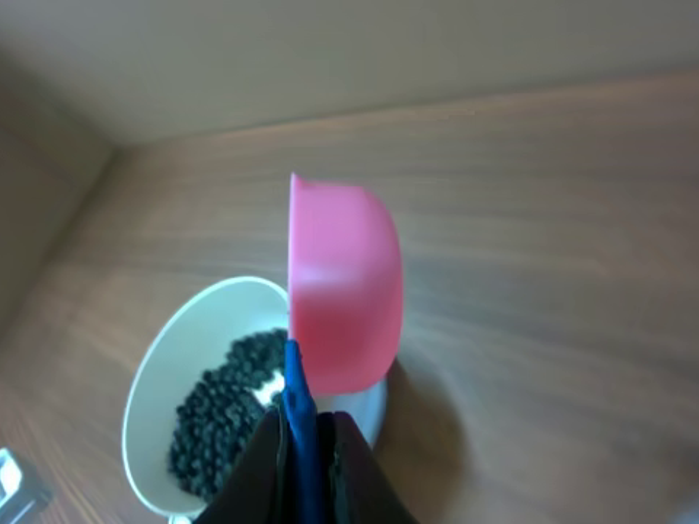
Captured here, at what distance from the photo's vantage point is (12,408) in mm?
662

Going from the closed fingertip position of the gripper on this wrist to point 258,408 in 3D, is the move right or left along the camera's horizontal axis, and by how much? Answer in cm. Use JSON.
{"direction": "left", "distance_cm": 6.2}

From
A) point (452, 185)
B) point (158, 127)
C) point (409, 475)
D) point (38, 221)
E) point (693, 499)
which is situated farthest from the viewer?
point (38, 221)

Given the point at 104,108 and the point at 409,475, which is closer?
the point at 409,475

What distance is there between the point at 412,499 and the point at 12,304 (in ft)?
2.858

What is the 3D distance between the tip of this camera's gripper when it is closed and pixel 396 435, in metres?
0.268

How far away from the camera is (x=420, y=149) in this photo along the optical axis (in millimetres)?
479

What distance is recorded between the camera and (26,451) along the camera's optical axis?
1.914 feet

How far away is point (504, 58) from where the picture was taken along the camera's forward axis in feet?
1.414

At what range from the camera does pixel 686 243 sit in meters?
0.310

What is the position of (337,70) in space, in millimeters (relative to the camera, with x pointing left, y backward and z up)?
(15, -526, 214)

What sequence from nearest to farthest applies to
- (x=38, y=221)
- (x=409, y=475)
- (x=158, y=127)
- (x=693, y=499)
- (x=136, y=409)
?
(x=693, y=499), (x=409, y=475), (x=136, y=409), (x=158, y=127), (x=38, y=221)

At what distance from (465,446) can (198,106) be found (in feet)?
1.996

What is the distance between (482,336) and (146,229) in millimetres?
560

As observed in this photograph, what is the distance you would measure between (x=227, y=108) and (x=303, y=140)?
6.18 inches

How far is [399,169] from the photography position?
479 millimetres

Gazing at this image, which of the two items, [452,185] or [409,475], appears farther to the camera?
[452,185]

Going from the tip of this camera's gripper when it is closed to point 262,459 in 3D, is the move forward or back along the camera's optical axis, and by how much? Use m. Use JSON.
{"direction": "back", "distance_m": 0.024}

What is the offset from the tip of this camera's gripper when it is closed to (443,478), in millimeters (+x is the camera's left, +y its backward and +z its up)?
(-68, -218, -106)

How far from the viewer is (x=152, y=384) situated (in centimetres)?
36.8

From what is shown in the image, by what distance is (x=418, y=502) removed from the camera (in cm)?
31.2

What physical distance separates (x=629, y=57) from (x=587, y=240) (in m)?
0.162

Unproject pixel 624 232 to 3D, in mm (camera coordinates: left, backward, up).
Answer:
(-185, -334, 20)

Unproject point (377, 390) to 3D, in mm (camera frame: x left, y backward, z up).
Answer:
(-20, -345, -93)

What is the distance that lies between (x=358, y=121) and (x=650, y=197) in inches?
12.49

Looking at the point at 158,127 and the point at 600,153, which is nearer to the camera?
the point at 600,153

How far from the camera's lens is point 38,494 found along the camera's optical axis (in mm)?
239
